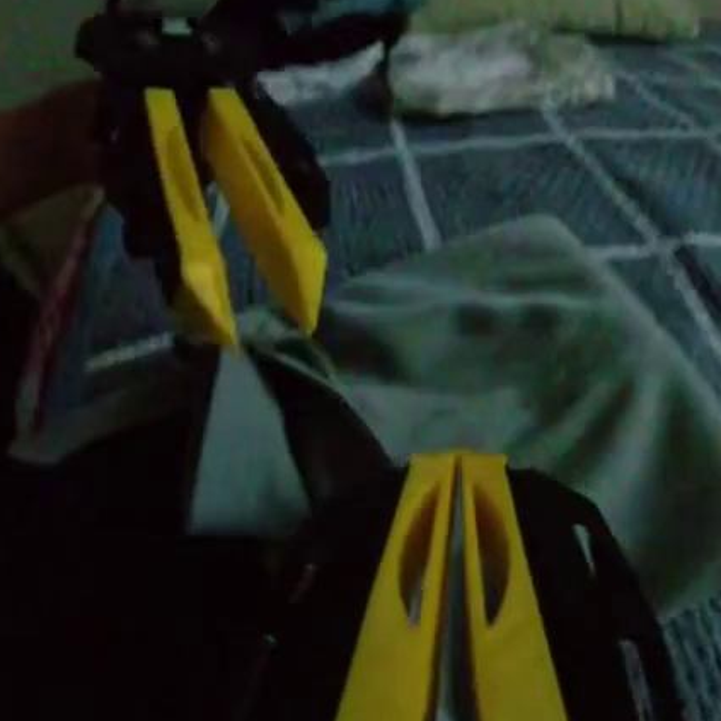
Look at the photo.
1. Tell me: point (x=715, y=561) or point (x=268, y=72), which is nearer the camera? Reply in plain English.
point (x=715, y=561)
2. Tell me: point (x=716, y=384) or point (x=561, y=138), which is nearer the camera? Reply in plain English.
point (x=716, y=384)
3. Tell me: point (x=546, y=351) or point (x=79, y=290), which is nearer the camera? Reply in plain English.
point (x=546, y=351)
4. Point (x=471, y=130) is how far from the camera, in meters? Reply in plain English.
I'd estimate 0.544 meters.
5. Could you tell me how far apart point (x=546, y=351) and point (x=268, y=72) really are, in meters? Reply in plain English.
It's about 0.581 meters.
